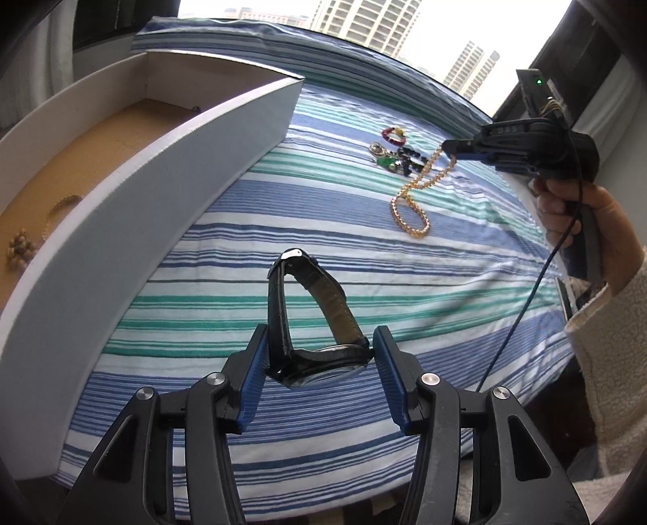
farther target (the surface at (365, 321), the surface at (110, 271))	the surface at (365, 321)
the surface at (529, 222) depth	0.573 metres
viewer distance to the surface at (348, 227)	0.271 metres
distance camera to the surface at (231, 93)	0.271 metres
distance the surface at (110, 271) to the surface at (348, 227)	0.230 metres
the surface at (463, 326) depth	0.255 metres
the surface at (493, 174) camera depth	0.643 metres
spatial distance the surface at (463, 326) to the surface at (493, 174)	0.677 metres
